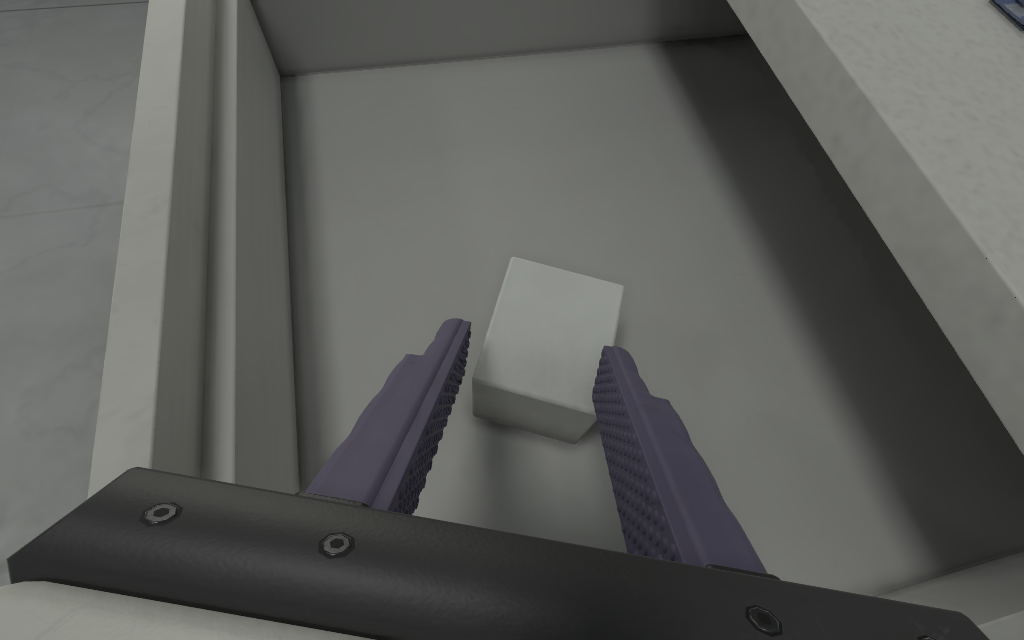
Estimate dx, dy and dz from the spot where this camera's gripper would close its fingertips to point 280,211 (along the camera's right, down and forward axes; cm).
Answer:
(-15.5, -8.5, 10.8)

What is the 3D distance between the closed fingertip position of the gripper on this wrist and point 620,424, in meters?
0.062

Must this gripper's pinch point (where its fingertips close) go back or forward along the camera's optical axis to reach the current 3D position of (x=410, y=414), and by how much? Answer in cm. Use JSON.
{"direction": "back", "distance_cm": 8.4}

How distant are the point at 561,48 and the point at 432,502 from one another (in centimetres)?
36.9

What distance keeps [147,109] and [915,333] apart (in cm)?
44.5

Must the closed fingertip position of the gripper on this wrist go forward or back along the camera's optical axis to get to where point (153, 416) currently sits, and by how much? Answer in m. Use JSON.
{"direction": "back", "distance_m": 0.046}

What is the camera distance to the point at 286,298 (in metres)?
0.294

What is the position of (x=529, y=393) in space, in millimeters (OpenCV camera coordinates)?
(8, 33, 222)

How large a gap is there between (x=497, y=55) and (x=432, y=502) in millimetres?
349

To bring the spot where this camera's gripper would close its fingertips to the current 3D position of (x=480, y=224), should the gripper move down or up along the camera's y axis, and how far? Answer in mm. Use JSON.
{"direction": "up", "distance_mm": 81}

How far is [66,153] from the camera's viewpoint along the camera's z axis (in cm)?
128.4

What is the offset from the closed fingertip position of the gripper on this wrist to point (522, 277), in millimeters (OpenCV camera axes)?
(-3, -38, 41)

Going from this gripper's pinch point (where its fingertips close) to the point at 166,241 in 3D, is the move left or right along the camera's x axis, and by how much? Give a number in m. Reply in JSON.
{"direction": "left", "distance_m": 0.140}

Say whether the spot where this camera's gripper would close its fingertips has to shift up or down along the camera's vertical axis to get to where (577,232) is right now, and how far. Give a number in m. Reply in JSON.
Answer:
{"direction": "up", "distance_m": 0.076}

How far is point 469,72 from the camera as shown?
40.1cm

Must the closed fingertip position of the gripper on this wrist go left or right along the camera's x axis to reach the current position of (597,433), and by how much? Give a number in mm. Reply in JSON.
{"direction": "right", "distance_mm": 39}

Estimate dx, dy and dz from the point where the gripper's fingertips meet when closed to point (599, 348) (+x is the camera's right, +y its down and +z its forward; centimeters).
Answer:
(3.3, -0.3, 2.7)

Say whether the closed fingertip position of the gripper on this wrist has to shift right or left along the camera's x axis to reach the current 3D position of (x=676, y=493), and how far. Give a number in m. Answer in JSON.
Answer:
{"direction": "right", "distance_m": 0.028}

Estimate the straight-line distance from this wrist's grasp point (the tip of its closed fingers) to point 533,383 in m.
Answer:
0.021

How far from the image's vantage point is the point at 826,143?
0.228m
